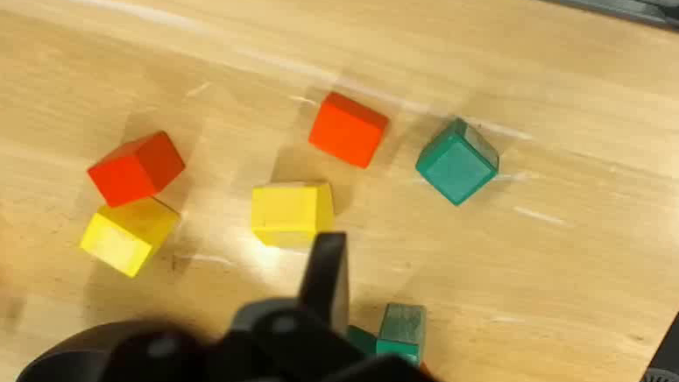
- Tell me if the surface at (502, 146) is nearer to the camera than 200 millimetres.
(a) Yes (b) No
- (b) No
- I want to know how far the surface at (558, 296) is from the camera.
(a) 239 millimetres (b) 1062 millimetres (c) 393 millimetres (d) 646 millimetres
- (c) 393 millimetres
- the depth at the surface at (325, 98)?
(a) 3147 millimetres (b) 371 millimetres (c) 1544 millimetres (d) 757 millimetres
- (b) 371 millimetres
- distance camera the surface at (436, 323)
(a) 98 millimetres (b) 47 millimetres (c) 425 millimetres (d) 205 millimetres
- (c) 425 millimetres
